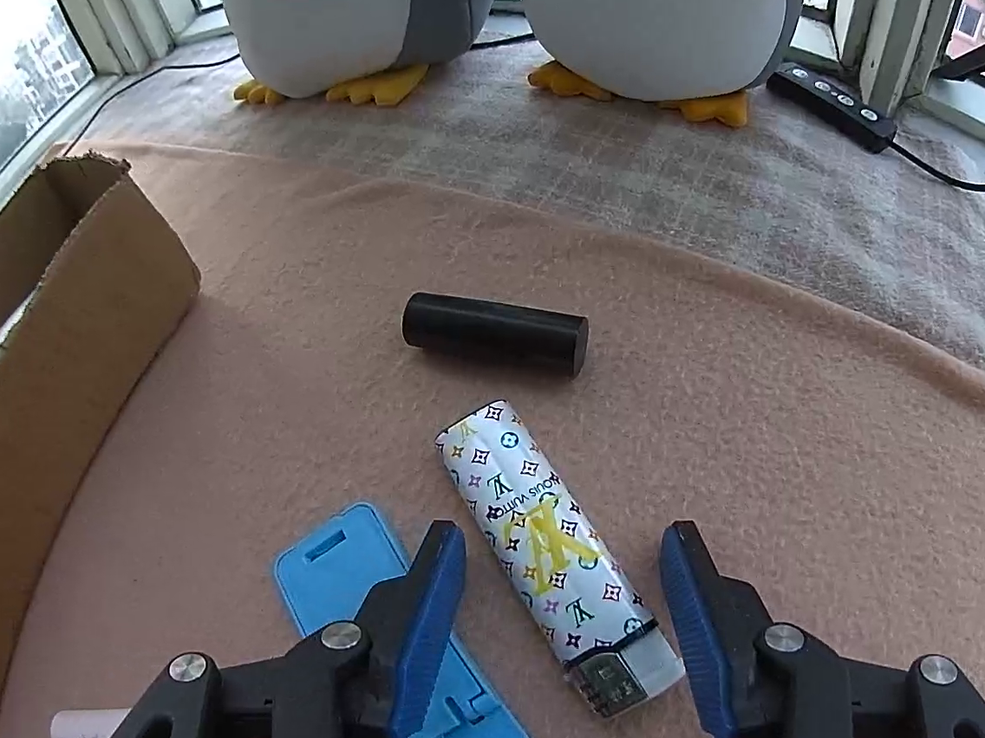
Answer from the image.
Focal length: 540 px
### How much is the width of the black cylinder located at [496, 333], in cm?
1.8 cm

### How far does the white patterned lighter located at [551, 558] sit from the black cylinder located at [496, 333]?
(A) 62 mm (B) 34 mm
(A)

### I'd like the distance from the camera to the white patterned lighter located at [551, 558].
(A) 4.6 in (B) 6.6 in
(A)

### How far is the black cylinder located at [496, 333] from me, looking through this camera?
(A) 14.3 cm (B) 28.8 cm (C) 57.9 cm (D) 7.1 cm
(A)

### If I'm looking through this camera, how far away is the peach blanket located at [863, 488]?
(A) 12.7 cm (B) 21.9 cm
(A)

